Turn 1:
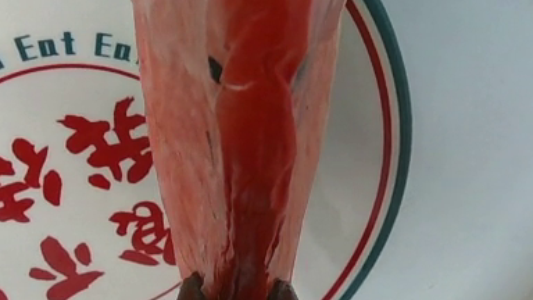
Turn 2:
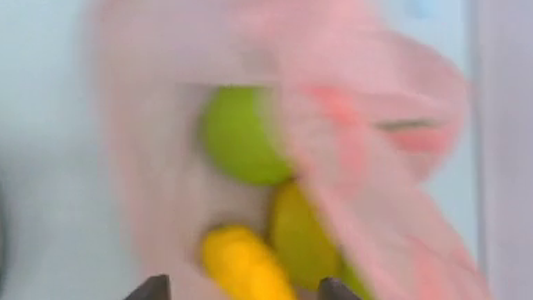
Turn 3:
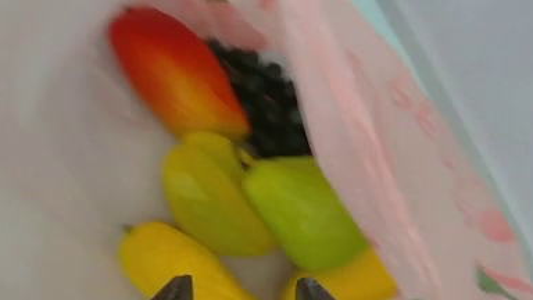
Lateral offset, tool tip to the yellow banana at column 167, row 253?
4.3 cm to the left
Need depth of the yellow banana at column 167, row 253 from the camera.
34.2 cm
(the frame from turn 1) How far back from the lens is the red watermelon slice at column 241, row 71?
9.1 cm
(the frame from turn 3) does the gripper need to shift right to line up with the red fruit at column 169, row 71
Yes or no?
no
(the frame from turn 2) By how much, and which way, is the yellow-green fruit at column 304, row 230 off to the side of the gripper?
4.9 cm to the right
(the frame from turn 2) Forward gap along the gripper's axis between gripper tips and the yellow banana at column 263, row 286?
12.5 cm
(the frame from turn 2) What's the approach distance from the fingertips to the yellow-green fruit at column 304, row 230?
16.8 cm
